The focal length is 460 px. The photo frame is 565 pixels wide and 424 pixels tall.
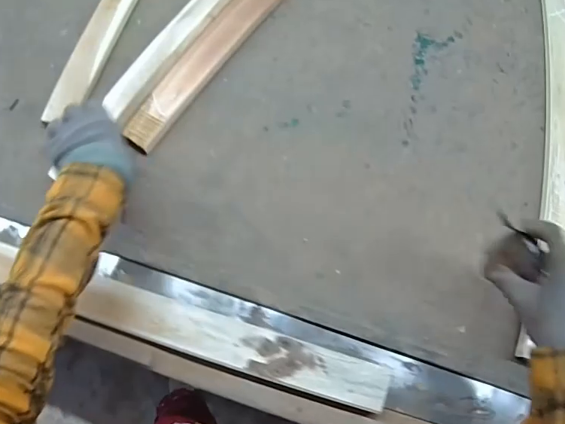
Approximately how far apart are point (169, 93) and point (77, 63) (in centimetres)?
14.6

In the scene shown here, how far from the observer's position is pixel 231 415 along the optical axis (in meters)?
1.220

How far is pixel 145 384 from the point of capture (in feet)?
4.031

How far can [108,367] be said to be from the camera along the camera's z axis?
1.191 meters

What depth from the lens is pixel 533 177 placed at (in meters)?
0.555

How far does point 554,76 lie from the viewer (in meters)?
0.579

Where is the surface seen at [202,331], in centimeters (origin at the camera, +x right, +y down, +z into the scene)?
(-8.2, 12.4, 46.5)

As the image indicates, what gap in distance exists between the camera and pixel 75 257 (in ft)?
1.167

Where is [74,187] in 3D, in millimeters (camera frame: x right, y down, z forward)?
(-178, -25, 373)

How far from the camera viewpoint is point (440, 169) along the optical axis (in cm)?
54.5

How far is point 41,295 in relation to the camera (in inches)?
12.88

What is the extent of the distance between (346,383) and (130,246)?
0.932 feet

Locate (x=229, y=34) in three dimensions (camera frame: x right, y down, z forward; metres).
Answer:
(-0.060, -0.236, 0.576)

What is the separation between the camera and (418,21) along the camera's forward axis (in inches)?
23.88

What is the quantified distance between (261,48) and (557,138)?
41.8 cm
